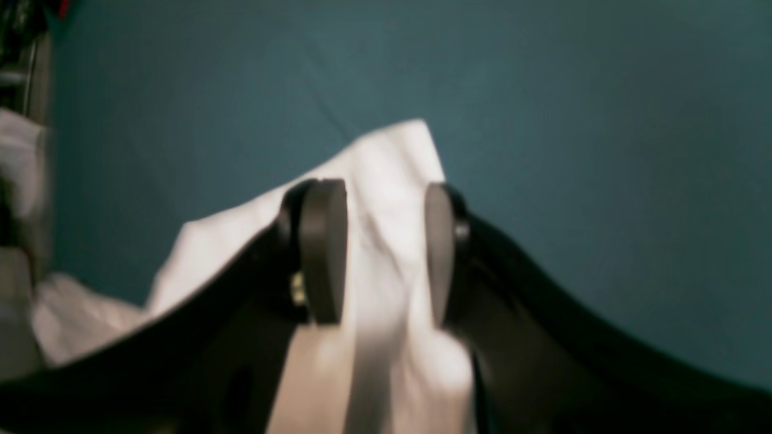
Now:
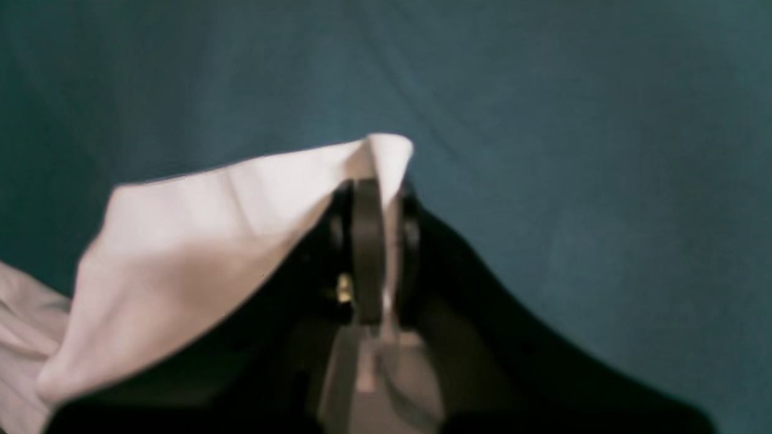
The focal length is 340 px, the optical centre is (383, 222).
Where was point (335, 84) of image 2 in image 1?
[294, 144]
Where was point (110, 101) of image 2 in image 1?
[193, 184]
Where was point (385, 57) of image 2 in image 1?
[317, 120]
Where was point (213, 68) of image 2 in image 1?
[238, 151]
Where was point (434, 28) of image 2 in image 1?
[340, 95]
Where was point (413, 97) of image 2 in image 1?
[333, 141]
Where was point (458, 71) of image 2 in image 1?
[355, 117]
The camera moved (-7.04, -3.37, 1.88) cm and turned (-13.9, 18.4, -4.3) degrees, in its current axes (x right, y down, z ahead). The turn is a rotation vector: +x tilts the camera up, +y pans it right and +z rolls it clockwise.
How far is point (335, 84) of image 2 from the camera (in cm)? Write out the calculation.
Match in image 1: (294, 144)
Lens distortion: small
Corrected for the turn = (294, 144) rotated by (13.9, -18.4, 4.3) degrees = (155, 14)
Parallax in x = 155 - 335 = -180 px
Pixels from centre = 155 - 383 = -228 px
Depth = (focal length * move right - pixels from centre * move ahead) / parallax = (340 * (-7.04) - (-228) * 1.88) / (-180) = (-2393.6 - (-428.64)) / (-180) = -1964.96 / (-180) = 10.9 cm
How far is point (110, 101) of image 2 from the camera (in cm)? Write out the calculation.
Match in image 1: (193, 184)
Lens distortion: small
Corrected for the turn = (193, 184) rotated by (13.9, -18.4, 4.3) degrees = (-6, 44)
Parallax in x = -6 - 110 = -116 px
Pixels from centre = -6 - 383 = -389 px
Depth = (focal length * move right - pixels from centre * move ahead) / parallax = (340 * (-7.04) - (-389) * 1.88) / (-116) = (-2393.6 - (-731.32)) / (-116) = -1662.28 / (-116) = 14.3 cm
